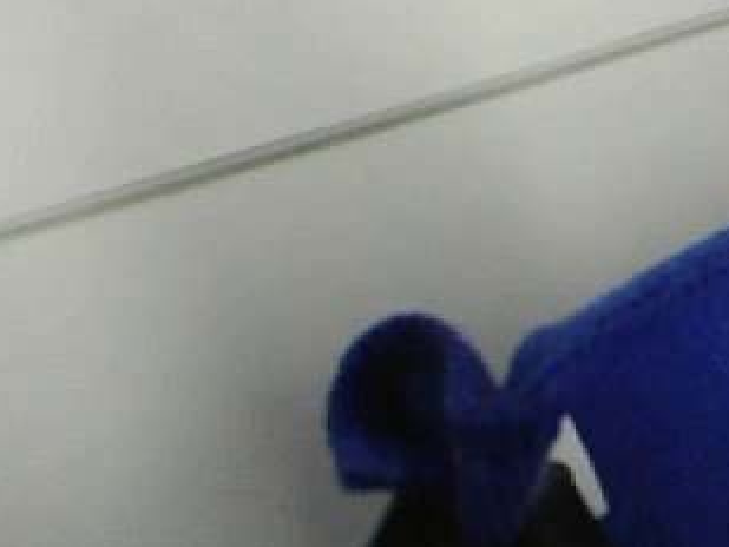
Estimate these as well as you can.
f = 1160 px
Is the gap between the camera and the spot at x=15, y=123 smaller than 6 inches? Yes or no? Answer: no
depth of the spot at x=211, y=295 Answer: 8.6 inches
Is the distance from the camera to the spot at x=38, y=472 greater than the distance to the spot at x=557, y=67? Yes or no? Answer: no
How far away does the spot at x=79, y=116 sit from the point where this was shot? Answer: 9.1 inches
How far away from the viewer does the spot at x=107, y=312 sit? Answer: 8.6 inches
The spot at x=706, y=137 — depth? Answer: 9.2 inches
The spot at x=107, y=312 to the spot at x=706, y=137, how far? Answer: 4.8 inches
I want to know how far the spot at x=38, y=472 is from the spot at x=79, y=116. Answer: 2.7 inches
